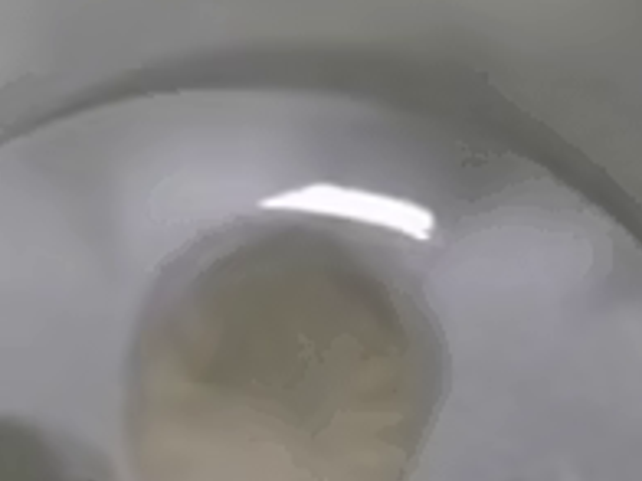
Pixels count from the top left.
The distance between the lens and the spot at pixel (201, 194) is 30 centimetres.
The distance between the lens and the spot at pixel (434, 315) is 31 centimetres.
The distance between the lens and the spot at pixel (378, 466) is 30 centimetres.
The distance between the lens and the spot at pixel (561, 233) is 31 centimetres.
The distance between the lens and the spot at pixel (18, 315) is 29 centimetres.
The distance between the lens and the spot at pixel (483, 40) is 32 centimetres.
